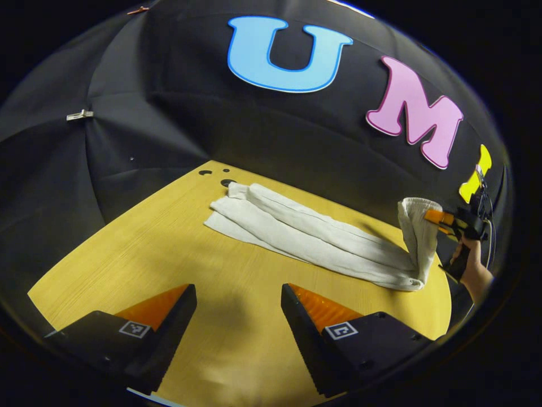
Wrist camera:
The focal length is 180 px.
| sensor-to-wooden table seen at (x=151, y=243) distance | 26.8 centimeters |
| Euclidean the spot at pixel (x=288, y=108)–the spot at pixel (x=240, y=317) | 53.8 centimeters |
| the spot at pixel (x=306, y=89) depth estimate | 37.6 centimeters |
